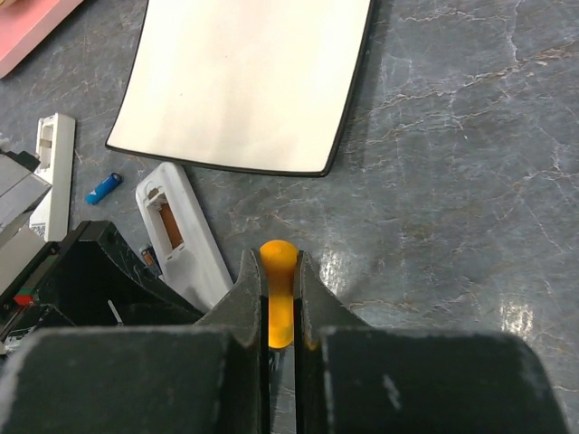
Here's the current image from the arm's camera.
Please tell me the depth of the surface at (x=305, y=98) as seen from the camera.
The camera is 0.230 m from the surface at (x=305, y=98).
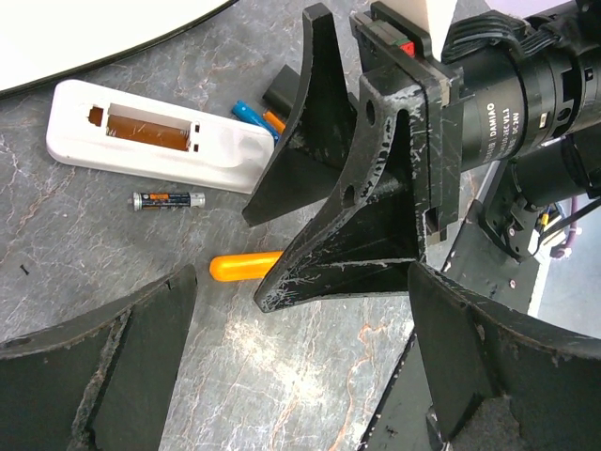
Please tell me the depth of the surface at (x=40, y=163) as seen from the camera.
The camera is 0.199 m from the surface at (x=40, y=163).
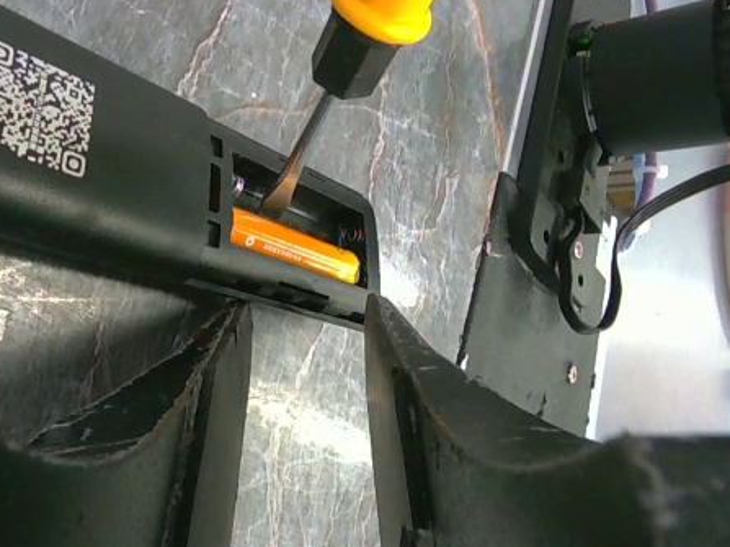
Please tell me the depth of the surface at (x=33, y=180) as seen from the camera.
The camera is 0.095 m from the surface at (x=33, y=180).
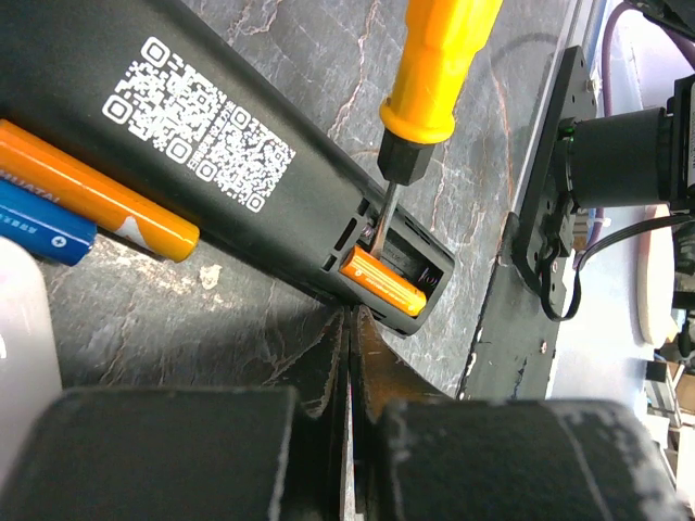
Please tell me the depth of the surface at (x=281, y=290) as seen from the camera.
The camera is 0.133 m from the surface at (x=281, y=290).
